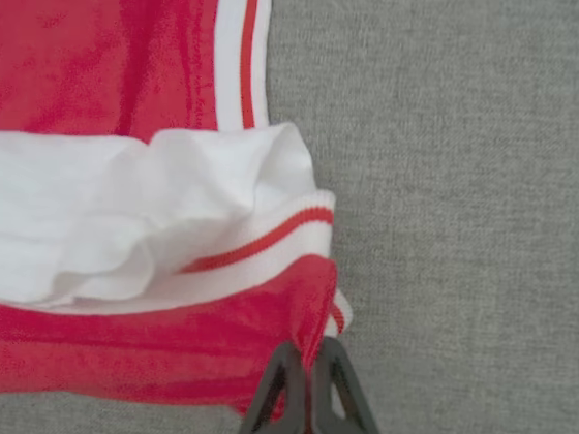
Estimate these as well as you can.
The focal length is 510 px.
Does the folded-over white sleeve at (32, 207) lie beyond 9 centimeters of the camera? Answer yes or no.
Yes
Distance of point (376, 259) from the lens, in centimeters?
Estimated at 14.6 centimeters.
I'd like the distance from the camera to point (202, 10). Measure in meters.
It's roughly 0.171 meters from the lens.
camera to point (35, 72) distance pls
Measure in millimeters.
172 millimeters, roughly.
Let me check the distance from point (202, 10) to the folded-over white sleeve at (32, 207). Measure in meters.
approx 0.080 meters
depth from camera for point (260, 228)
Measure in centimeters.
Depth: 13.5 centimeters.
